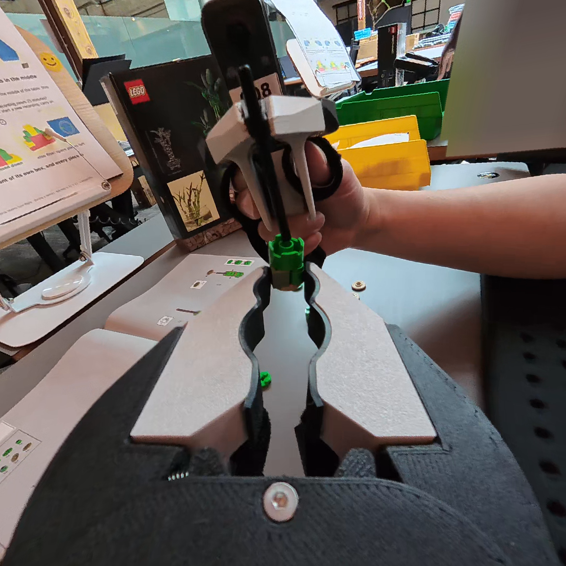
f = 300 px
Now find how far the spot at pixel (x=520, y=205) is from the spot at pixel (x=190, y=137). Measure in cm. 44 cm
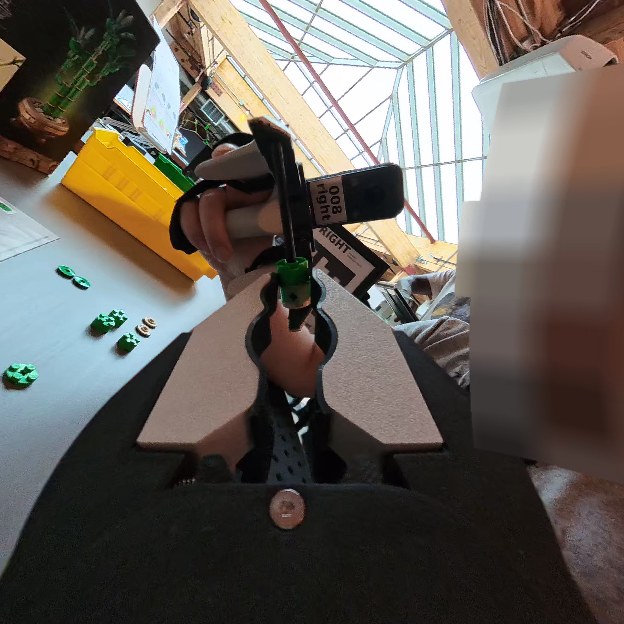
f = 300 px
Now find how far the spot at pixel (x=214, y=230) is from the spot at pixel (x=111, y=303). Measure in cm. 19 cm
